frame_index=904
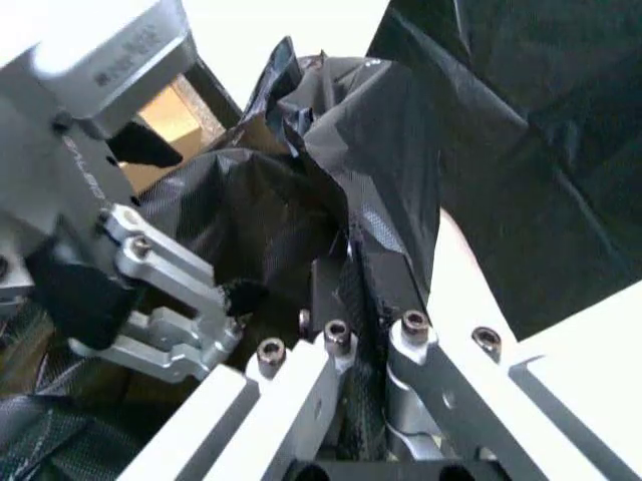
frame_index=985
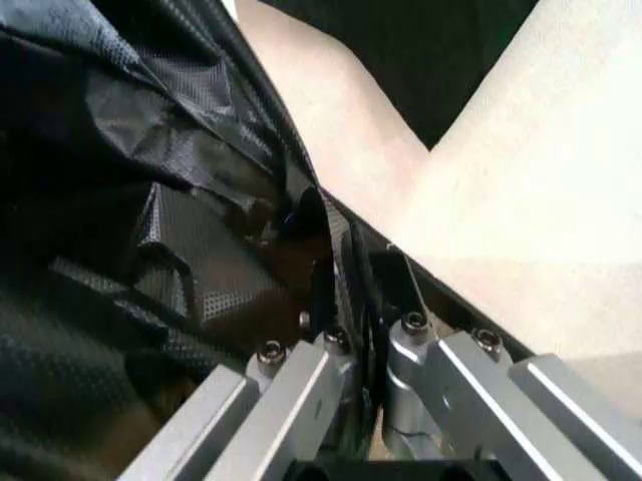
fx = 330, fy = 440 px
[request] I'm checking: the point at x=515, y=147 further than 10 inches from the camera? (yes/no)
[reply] Yes.
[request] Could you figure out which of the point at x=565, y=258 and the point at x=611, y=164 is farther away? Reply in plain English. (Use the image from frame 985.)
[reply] I think the point at x=565, y=258.
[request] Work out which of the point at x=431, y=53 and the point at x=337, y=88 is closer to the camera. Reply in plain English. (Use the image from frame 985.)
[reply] Should be the point at x=431, y=53.
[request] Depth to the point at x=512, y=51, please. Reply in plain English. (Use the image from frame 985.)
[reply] 11.2 inches from the camera.
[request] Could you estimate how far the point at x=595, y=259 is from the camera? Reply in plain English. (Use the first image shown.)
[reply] 11.6 inches from the camera.
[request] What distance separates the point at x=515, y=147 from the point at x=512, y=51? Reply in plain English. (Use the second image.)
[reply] Roughly 2.9 inches.
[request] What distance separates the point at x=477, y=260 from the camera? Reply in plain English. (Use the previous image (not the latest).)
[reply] Maybe 15.0 inches.
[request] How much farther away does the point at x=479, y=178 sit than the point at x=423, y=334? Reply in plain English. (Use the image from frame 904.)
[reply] Something like 10.1 inches.
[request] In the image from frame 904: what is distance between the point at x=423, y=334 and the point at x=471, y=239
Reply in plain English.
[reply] That's roughly 13.1 inches.
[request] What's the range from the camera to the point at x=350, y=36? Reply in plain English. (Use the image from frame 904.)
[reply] It's roughly 15.6 inches from the lens.
